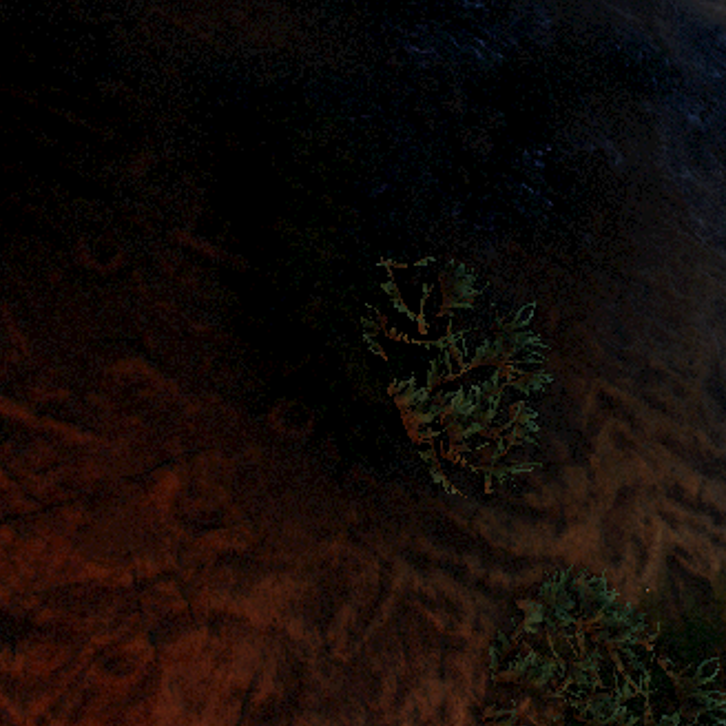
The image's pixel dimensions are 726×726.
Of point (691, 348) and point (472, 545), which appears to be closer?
point (472, 545)

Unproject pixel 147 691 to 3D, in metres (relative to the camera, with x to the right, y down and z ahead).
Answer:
(-0.64, 0.93, 2.21)

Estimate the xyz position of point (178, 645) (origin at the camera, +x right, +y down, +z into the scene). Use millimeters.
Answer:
(-572, 836, 2296)

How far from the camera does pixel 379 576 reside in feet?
8.90

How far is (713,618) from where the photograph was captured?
3346mm

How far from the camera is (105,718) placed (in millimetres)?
2129

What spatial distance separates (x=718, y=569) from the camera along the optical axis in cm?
349

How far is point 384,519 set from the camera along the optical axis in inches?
111

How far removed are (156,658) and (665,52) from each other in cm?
630

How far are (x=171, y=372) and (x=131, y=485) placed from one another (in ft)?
1.43

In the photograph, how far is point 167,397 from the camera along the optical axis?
8.48 feet

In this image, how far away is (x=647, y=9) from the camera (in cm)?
639

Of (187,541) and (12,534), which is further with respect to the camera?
(187,541)

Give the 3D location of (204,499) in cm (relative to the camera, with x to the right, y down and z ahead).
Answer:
(-55, 45, 251)

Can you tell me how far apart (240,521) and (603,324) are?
238 centimetres

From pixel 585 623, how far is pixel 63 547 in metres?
1.99

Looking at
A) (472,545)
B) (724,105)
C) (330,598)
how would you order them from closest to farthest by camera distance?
(330,598), (472,545), (724,105)

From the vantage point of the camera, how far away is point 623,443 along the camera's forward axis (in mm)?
3619

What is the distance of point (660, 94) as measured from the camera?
5.66 m

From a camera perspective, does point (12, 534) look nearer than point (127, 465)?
Yes

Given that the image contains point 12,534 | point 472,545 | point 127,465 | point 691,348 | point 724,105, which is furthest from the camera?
point 724,105

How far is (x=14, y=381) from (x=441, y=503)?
1667mm

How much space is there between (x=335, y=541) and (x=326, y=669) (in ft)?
1.33
